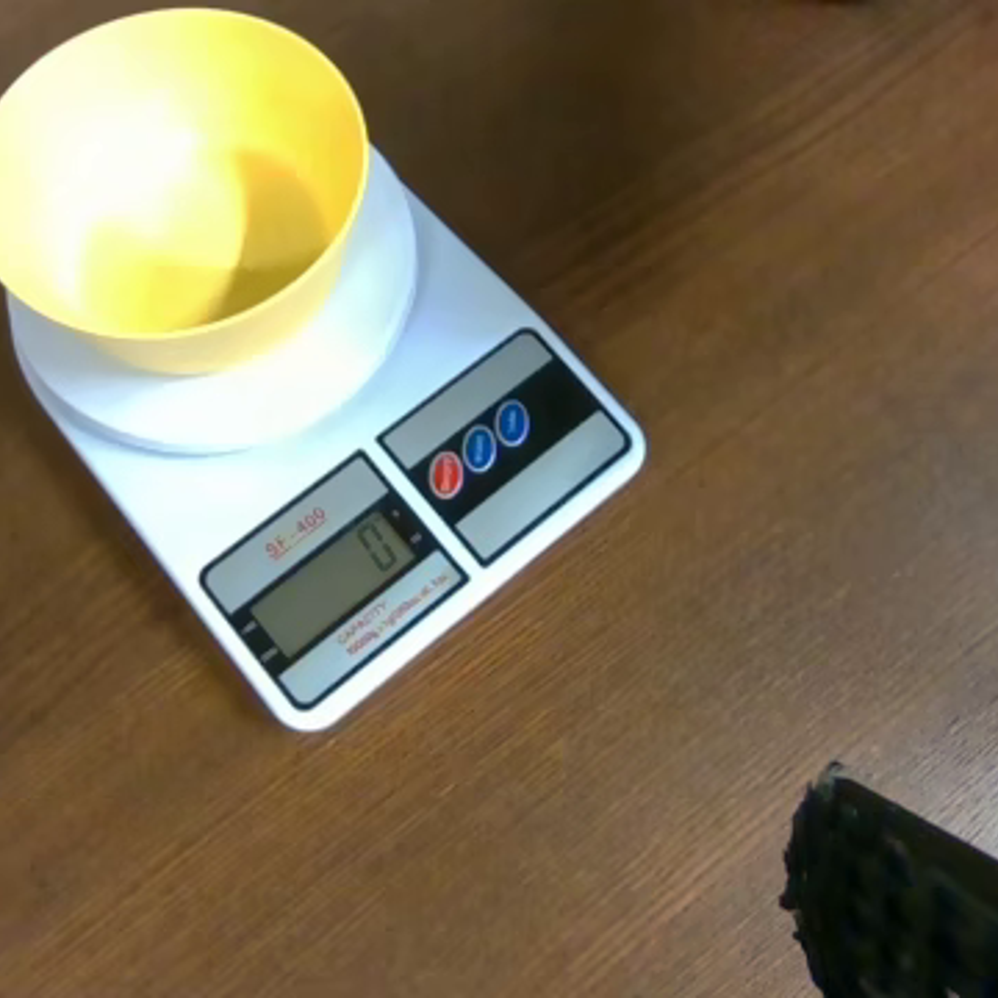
Prompt: Which way to the blue round button near 511,414 from the tool tip, left or right?
Response: Right.

Prompt: The gripper tips — how far from the red round button near 444,472?
Response: Close to 20.8 cm.

Prompt: How much does the wrist need to advance for the fingertips to be even with the blue round button near 511,414?
Response: It's 21.5 cm.

Prompt: From the wrist camera, does the scale near 345,480 show up left or right of the gripper?
Response: Confirmed: left.

Prompt: Is the pale-yellow bowl near 167,178 leftward or rightward of the gripper?
Response: Looks like left.

Prompt: Please tell me how far I should go up or down in the gripper frame to center on the pale-yellow bowl near 167,178.
Response: I'd say 3.5 cm up.

